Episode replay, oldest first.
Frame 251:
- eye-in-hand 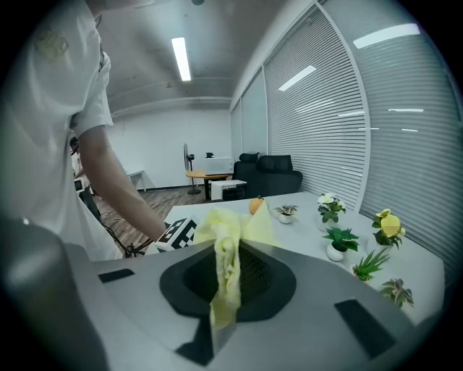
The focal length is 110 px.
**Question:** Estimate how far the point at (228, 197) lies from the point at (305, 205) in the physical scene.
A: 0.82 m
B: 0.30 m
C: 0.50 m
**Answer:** A

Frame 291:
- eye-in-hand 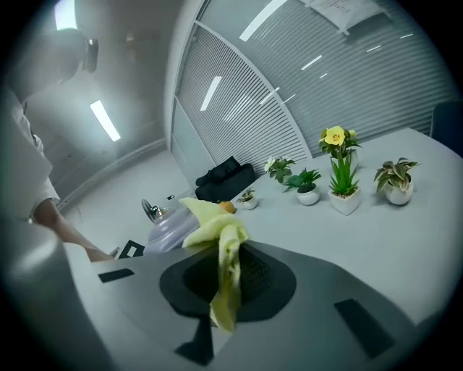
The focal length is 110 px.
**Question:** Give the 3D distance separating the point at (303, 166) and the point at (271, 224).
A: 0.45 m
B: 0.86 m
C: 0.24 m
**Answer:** A

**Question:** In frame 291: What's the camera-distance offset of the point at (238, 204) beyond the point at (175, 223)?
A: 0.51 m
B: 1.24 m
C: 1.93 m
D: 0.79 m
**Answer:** A

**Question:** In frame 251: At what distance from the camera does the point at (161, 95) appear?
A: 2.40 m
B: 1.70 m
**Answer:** A

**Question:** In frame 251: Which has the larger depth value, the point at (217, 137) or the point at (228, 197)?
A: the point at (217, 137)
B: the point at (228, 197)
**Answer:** A

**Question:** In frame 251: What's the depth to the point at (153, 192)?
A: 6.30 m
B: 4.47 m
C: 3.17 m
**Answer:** C

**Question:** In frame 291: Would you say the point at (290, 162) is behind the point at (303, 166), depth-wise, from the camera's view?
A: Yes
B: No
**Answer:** B

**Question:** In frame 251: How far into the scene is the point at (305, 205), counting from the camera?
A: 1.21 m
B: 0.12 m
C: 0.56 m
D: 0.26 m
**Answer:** C

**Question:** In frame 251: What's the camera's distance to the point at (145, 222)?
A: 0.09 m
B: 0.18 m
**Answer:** B

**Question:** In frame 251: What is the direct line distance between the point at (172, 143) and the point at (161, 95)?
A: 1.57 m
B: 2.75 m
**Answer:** A

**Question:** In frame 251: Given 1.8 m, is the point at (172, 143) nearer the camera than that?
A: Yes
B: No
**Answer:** B

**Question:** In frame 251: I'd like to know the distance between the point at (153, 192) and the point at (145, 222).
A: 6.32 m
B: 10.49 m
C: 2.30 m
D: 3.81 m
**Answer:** D

